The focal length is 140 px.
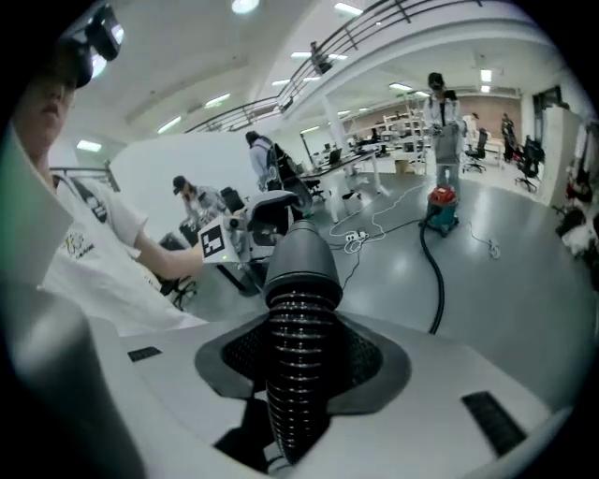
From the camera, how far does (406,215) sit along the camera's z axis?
1.610 m

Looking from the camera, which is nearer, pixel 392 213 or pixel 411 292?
pixel 411 292

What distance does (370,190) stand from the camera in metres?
2.601

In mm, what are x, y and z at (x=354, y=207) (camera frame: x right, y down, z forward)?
(767, -557, 2100)

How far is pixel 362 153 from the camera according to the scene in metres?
1.959

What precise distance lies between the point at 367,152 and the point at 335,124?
2323 millimetres

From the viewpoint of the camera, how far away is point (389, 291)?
3.349ft

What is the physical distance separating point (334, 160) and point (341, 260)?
170.6cm

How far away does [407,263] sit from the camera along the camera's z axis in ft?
3.693

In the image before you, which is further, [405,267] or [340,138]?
[340,138]

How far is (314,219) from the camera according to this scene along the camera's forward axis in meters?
2.516

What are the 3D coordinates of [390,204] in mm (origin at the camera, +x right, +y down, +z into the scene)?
(1317, -594, 1944)

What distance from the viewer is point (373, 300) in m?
1.026

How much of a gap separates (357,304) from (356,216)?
137.7 cm

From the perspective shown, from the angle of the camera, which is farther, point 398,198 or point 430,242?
point 398,198

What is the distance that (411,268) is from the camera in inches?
41.92

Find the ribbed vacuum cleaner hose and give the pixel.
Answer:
(297, 318)

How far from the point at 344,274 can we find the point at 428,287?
741 mm
